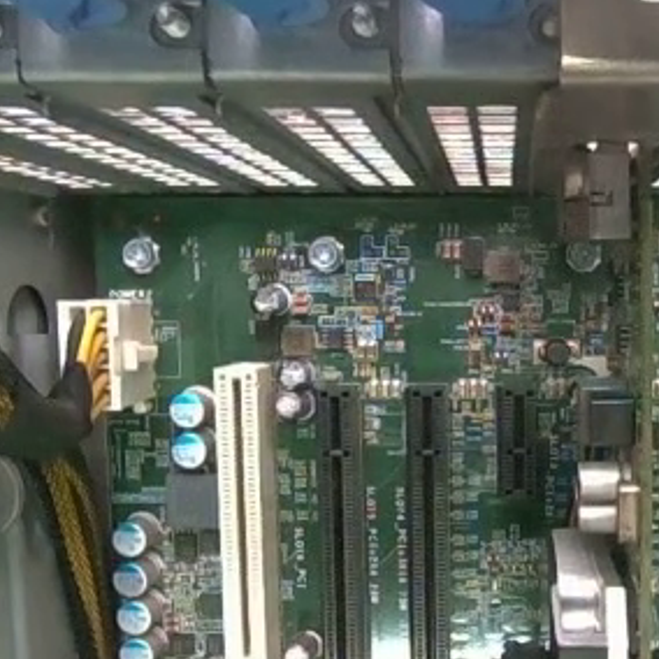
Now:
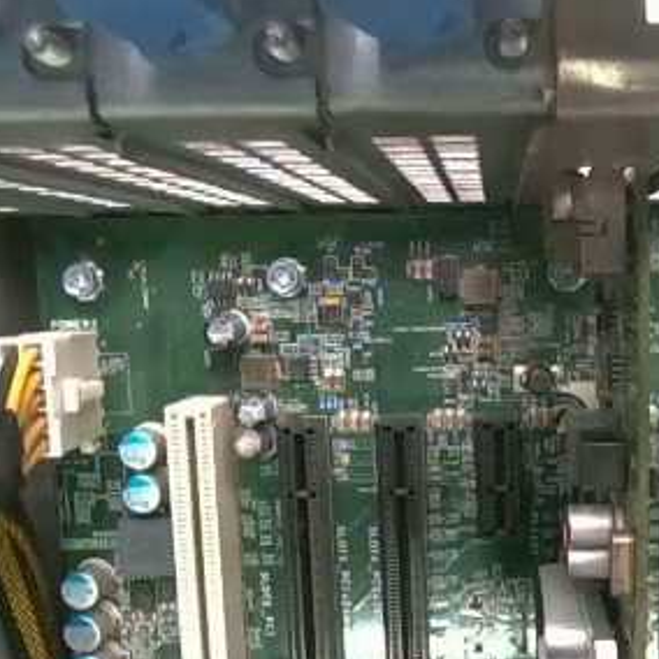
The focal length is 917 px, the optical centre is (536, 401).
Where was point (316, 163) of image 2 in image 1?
[373, 135]
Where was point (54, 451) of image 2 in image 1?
[114, 405]
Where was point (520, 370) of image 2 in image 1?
[539, 343]
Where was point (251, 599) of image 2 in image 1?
[285, 553]
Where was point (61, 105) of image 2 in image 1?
[180, 69]
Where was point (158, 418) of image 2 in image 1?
[207, 381]
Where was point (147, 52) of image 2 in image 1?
[258, 24]
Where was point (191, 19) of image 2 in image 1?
out of view
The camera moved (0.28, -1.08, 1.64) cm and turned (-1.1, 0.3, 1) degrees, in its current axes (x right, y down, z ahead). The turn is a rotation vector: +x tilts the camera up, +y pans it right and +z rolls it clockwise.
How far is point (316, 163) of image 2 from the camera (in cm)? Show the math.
Same point in image 1: (373, 135)
Lens distortion: small
With the camera's turn undone = (373, 135) rotated by (1.1, -0.3, -1) degrees = (362, 118)
Disparity in x = 362 - 316 = 46 px
Pixels from centre = 362 - 536 = -174 px
Depth = (focal length · move right - pixels from centre · move ahead) / disparity = (917 · 0.28 - (-174) · 1.64) / 46 = (256.76 - (-285.36)) / 46 = 542.12 / 46 = 11.8 cm
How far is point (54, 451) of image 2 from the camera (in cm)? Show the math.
Same point in image 1: (114, 405)
Lens distortion: small
With the camera's turn undone = (114, 405) rotated by (1.1, -0.3, -1) degrees = (108, 395)
Disparity in y = 395 - 451 = -56 px
Pixels from centre = 395 - 401 = -6 px
Depth = (focal length · move down - pixels from centre · move ahead) / disparity = (917 · (-1.08) - (-6) · 1.64) / (-56) = (-990.36 - (-9.84)) / (-56) = -980.52 / (-56) = 17.5 cm
